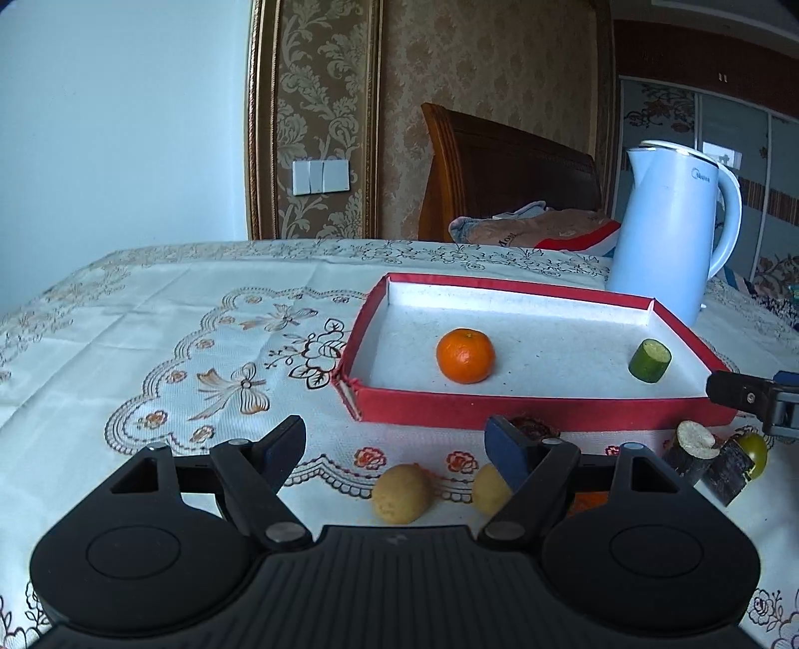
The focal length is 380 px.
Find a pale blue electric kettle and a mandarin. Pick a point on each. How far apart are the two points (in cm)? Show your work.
Pale blue electric kettle: at (664, 257), depth ≈ 37.4 cm
Mandarin: at (464, 352), depth ≈ 25.8 cm
Offset across the image ≈ 30.9 cm
Depth offset = 37.4 - 25.8 = 11.6 cm
Distance = √(offset across the image² + depth offset²) = √(30.9² + 11.6²) = 33.0 cm
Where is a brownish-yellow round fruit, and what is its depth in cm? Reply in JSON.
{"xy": [403, 492], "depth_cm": 16.0}
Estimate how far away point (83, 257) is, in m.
0.680
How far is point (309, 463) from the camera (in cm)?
20.0
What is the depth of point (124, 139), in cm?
62.1
